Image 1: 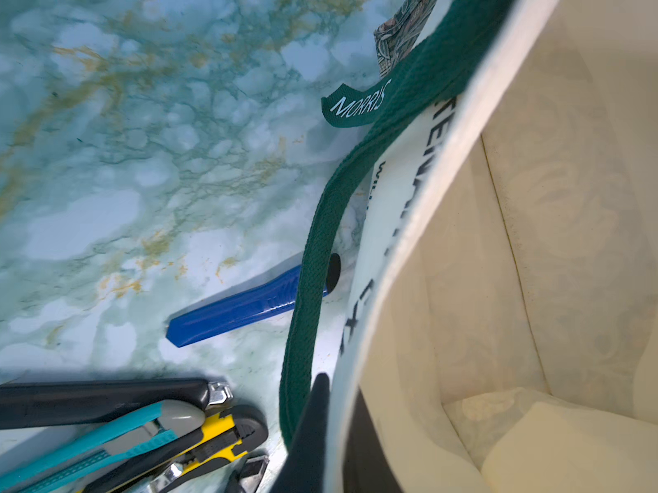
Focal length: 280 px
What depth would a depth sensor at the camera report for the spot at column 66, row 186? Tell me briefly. I'd estimate 0.218 meters.
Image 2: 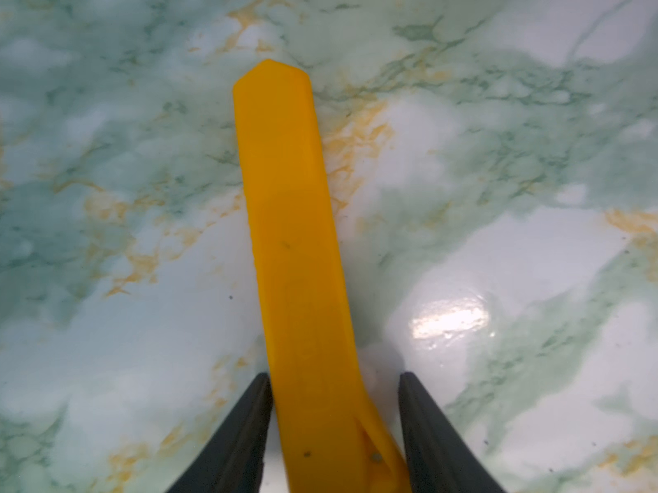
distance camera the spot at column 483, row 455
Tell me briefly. 0.103 meters, roughly.
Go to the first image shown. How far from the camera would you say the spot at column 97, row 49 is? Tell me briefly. I'd estimate 0.223 meters.
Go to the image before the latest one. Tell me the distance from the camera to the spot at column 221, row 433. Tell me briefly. Depth: 0.231 meters.
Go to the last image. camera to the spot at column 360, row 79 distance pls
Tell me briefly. Its depth is about 0.086 meters.
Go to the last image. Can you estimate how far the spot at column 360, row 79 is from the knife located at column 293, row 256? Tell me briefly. ~0.057 meters
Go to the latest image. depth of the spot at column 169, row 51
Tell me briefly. Somewhere near 0.084 meters.
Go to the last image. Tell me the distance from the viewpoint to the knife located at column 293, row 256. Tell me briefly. It's 0.080 meters away.
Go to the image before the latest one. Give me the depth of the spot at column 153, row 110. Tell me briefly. 0.235 meters from the camera.
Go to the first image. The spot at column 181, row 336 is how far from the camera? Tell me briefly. 0.239 meters from the camera.
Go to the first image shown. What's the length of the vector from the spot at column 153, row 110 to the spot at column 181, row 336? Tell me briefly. approx 0.184 meters
